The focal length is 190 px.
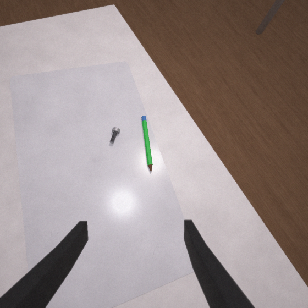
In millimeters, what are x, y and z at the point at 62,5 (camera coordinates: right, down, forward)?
(-727, -1174, 1502)

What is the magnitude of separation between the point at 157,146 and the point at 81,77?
22.1 cm

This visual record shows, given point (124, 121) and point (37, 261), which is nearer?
point (37, 261)

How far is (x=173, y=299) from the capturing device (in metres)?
0.283

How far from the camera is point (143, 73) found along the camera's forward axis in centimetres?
43.9

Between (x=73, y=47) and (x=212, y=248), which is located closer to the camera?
(x=212, y=248)

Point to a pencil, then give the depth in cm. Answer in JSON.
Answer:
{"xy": [147, 142], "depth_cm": 36.1}

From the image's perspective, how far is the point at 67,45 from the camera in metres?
0.439

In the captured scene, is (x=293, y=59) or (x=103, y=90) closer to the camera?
(x=103, y=90)

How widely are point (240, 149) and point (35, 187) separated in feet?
3.875

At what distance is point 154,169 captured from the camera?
0.353 m

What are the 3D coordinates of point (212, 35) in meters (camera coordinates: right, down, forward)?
(0.496, -1.009, 1.613)

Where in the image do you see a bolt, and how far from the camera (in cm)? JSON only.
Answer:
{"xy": [114, 134], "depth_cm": 35.7}

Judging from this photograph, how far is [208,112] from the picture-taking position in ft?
4.269

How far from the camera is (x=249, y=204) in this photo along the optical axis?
35.5cm

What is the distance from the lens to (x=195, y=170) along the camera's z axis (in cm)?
36.6

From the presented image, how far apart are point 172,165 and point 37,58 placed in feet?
1.221

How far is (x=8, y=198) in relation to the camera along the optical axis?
304 mm

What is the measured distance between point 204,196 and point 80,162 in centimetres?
23.2
